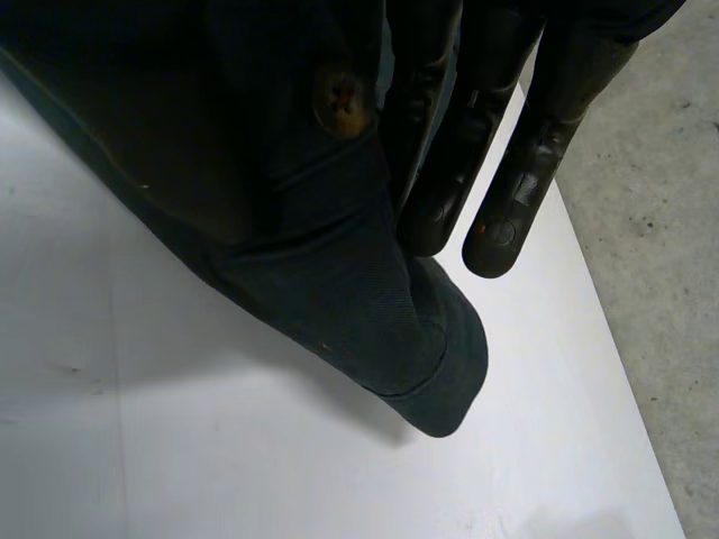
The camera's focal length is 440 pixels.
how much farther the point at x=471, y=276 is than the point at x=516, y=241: 165 mm.
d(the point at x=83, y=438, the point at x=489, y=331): 226 mm.
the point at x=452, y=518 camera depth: 191 mm.
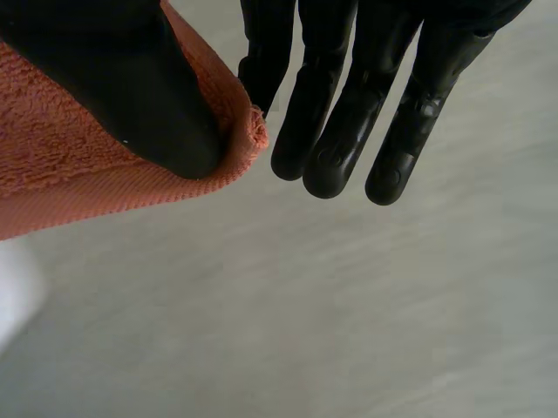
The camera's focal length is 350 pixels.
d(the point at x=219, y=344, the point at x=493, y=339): 643 mm.
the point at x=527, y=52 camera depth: 634 mm.
